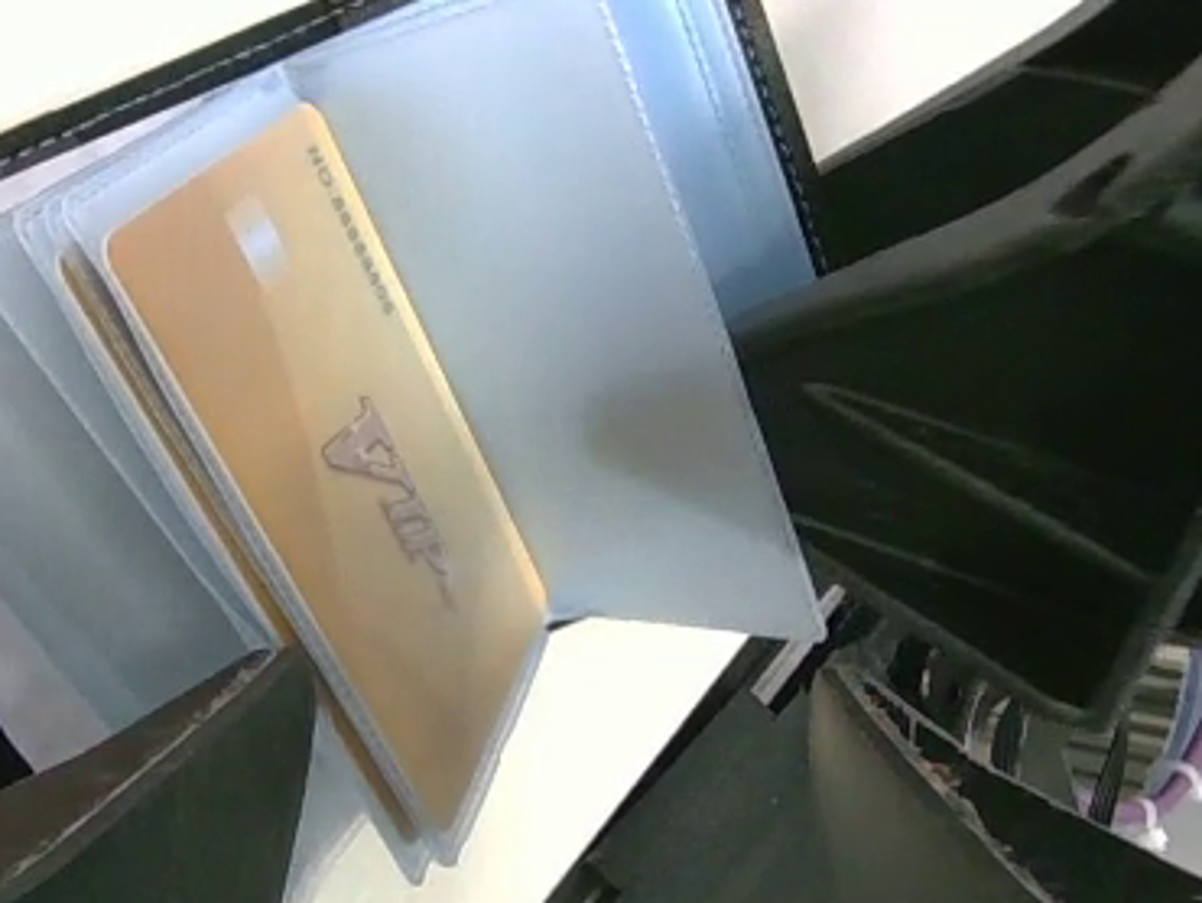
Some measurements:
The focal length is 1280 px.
[request] If you use the gold credit card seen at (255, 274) as a reference, is the card holder seen at (550, 102) on the left or the right in the photo?
[reply] Right
[request] To get to the card holder seen at (550, 102), does the gold credit card need to travel up or down in the frame?
[reply] Up
